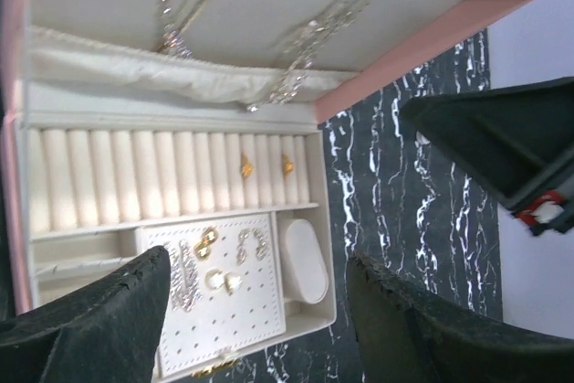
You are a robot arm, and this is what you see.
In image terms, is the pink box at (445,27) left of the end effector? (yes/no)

no

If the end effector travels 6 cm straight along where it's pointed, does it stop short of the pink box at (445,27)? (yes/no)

yes

